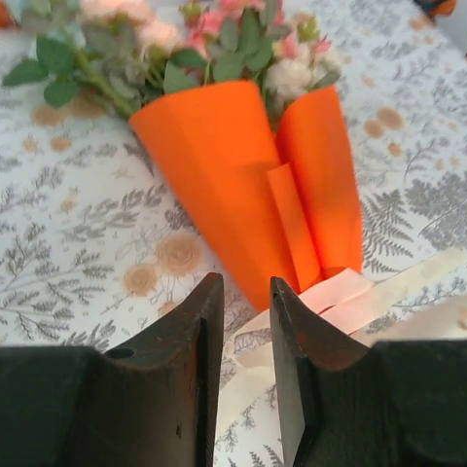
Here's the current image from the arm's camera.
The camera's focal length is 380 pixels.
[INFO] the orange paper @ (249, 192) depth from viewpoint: 0.307 m
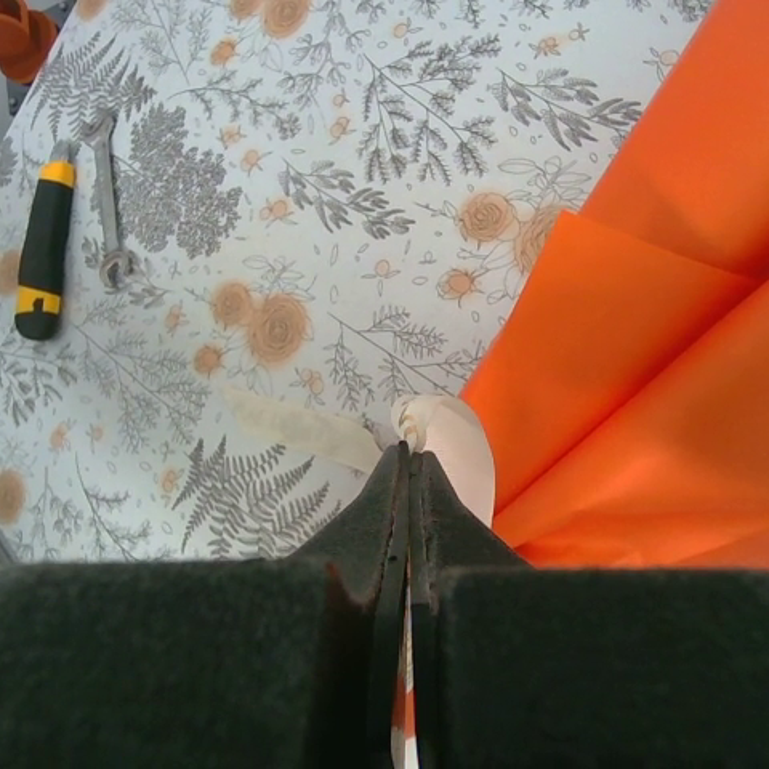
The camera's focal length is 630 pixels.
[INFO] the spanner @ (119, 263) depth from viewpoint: 0.450 m
